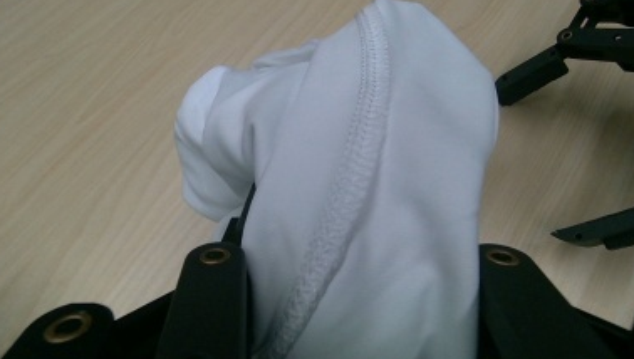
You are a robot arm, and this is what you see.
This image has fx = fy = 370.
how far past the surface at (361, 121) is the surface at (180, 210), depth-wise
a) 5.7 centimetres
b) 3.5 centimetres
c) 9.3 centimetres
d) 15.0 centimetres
d)

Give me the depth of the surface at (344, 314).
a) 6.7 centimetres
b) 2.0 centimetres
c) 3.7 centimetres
a)

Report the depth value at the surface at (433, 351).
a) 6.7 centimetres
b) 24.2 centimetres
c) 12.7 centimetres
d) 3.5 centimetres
a)

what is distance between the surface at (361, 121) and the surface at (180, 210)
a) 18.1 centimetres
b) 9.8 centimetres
a)

